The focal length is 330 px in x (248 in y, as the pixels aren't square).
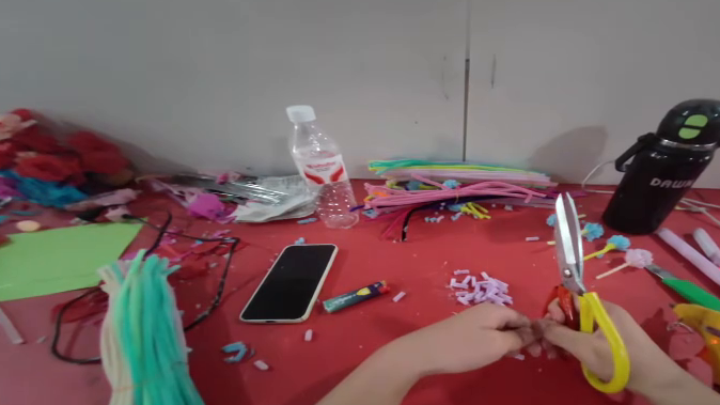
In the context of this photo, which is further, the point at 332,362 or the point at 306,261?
the point at 306,261

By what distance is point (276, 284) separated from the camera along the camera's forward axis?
452mm

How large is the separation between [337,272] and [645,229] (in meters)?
0.462

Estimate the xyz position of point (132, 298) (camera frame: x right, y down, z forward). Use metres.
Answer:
(-0.238, 0.143, 0.418)

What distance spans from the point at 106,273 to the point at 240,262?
13.9cm

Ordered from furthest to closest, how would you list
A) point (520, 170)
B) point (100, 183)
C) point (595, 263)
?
point (100, 183) → point (520, 170) → point (595, 263)

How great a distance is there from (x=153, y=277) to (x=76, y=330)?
105mm

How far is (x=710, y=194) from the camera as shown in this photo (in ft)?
1.592

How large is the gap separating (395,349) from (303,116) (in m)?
0.373

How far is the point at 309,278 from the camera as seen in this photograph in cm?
44.8

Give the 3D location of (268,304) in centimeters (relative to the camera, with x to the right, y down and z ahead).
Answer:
(-10.7, 16.2, 41.6)

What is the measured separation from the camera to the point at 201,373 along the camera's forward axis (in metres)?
0.351

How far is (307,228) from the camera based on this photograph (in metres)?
0.582

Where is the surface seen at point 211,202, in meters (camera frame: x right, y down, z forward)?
(-0.243, 0.009, 0.670)

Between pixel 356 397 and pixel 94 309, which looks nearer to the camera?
pixel 356 397

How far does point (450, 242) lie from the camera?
1.559ft

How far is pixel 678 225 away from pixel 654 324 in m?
0.266

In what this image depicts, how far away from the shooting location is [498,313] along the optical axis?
0.793ft

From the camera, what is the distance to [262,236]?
0.580 meters

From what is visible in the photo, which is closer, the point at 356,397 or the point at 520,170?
the point at 356,397

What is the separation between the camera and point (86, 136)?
0.771 m

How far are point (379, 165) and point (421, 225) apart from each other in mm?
166

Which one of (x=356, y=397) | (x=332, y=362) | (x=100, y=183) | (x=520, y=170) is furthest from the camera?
(x=100, y=183)
